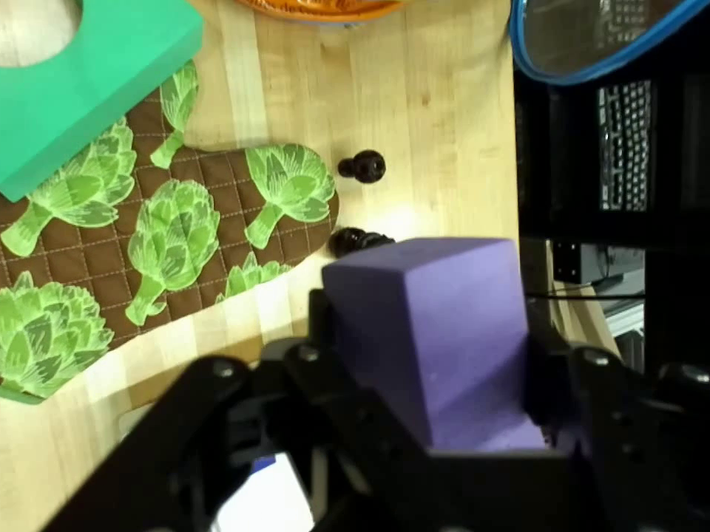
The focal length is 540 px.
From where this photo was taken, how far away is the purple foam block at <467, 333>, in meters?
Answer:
Roughly 0.137 meters
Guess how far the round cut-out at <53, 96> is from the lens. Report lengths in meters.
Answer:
Roughly 0.288 meters
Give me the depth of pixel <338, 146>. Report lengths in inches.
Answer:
Roughly 17.3 inches
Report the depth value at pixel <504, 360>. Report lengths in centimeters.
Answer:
Roughly 14.3 centimeters
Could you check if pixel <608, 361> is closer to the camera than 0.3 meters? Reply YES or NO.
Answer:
YES
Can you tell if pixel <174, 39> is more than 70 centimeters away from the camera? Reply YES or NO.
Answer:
NO
